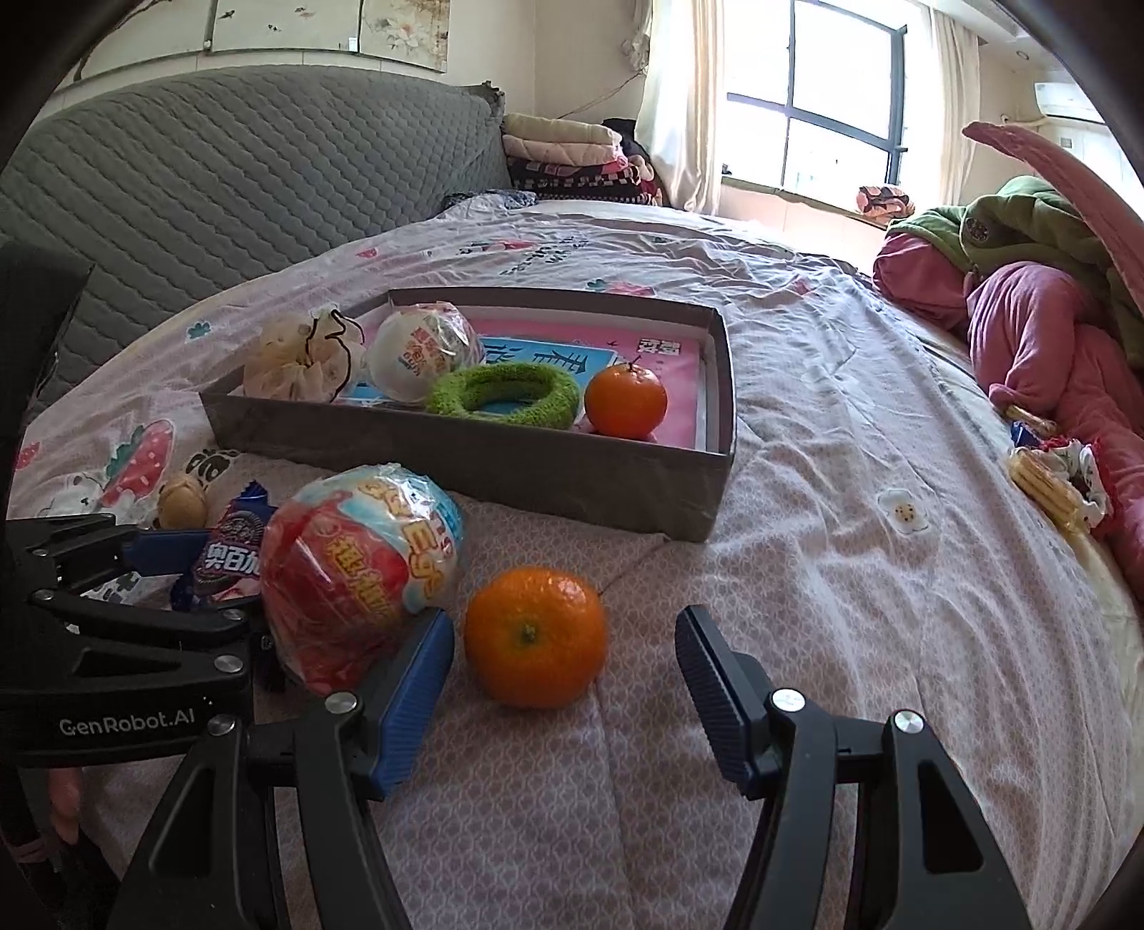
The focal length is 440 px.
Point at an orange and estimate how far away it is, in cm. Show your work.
Pixel: (534, 624)
Edges: (464, 637), (606, 637)
Size in pixels = 606 - 464 = 142 px
Real size ~ 3.7 cm
Distance = focal length * real size / size in pixels = 440 * 3.7 / 142 = 11.5 cm
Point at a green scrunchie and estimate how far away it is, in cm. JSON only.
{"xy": [518, 385], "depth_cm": 22.5}
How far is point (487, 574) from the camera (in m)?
0.148
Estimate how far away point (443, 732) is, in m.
0.106
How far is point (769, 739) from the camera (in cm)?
6.6
